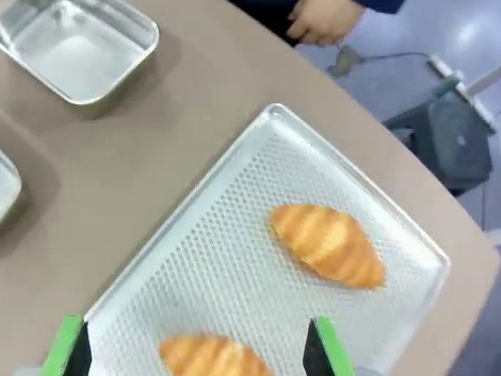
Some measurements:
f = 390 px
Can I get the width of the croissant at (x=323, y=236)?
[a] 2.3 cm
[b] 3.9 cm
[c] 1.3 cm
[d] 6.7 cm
d
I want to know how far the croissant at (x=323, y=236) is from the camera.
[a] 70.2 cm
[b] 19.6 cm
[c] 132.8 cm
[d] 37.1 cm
d
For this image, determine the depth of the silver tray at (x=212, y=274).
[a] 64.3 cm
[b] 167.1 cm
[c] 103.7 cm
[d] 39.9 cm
d
